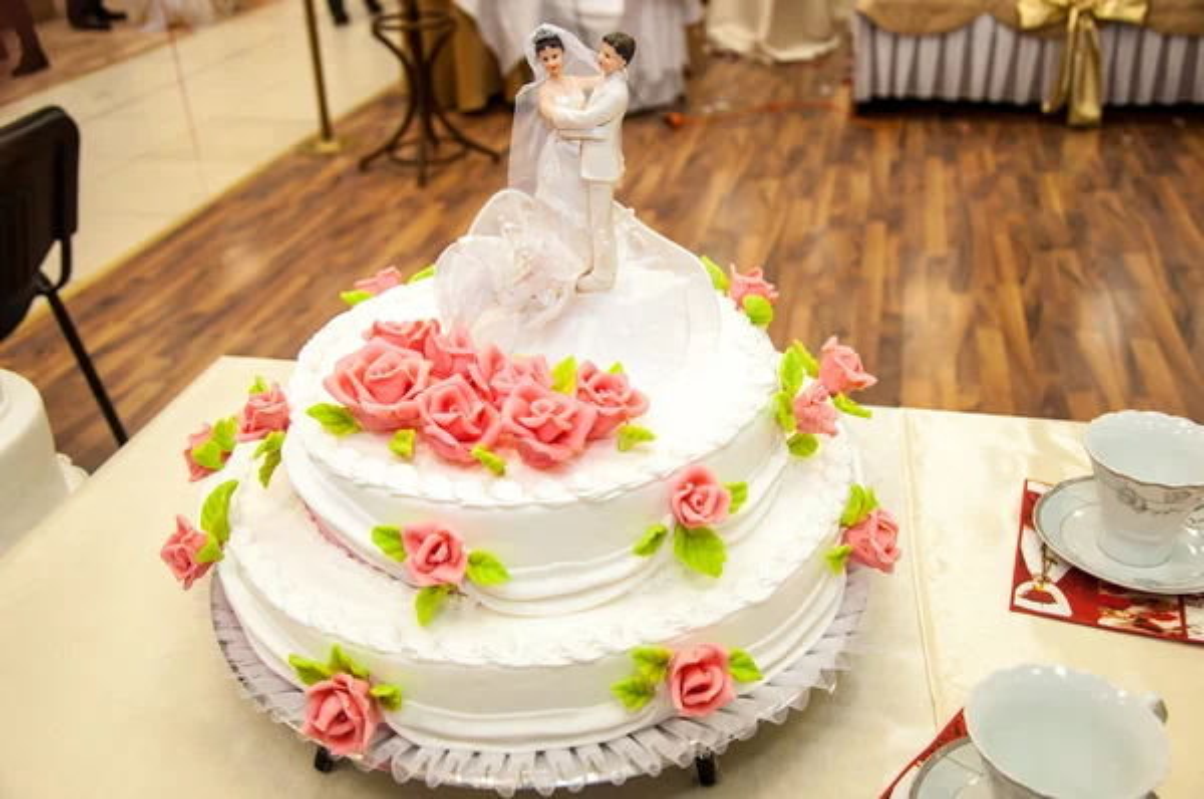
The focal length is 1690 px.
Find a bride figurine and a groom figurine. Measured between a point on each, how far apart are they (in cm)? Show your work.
Bride figurine: pixel (564, 233), depth ≈ 104.3 cm
Groom figurine: pixel (600, 153), depth ≈ 100.9 cm
Gap across the image ≈ 5.0 cm
Depth gap = 104.3 - 100.9 = 3.4 cm
Total distance = sqrt(gap across the image^2 + depth gap^2) = sqrt(5.0^2 + 3.4^2) = 6.0 cm
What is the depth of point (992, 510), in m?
1.19
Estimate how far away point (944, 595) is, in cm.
111.8
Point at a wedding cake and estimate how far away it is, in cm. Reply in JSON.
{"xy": [536, 488], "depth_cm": 96.0}
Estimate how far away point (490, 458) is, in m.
0.96
